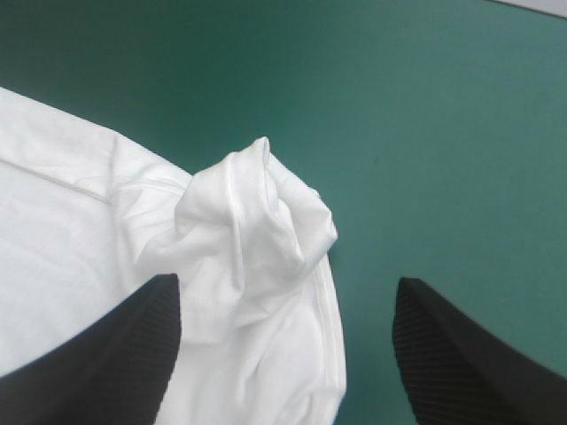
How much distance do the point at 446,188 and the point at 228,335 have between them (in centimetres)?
16.0

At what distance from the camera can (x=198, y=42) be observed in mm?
337

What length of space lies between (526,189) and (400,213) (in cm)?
7.8

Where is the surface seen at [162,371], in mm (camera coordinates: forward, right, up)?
(108, -29, -44)

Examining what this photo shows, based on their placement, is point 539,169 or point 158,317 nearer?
point 158,317

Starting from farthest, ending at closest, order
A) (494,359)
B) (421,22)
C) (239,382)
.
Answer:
(421,22) > (239,382) > (494,359)

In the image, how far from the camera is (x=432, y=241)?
0.268m

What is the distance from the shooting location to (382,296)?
0.857ft

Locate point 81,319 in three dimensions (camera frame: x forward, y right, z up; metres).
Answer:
(0.271, -0.124, -0.078)

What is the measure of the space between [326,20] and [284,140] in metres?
0.104

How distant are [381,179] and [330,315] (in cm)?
9.2

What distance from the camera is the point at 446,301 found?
0.342 ft

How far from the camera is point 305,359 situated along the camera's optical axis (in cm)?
24.2

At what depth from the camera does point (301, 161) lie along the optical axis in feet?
0.959

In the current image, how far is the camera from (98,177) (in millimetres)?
306

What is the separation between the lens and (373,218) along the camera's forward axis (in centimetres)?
27.6

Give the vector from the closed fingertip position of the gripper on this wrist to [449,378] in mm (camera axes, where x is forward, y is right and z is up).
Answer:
(-35, 32, -5)

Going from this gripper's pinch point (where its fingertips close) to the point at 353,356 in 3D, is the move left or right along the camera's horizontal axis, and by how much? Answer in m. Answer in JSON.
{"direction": "right", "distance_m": 0.040}

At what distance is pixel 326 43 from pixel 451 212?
0.151 metres

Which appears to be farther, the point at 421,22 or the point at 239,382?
the point at 421,22

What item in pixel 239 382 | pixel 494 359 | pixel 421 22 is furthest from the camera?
pixel 421 22

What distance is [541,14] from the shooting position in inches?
12.50

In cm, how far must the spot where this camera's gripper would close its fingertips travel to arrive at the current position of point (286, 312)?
13.6

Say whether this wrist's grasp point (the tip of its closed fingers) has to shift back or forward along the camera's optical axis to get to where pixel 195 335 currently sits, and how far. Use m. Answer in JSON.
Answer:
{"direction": "forward", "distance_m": 0.125}

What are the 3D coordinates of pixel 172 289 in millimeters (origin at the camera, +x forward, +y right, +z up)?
(112, -28, -25)

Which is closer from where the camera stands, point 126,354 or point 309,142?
point 126,354

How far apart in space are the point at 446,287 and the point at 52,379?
0.233m
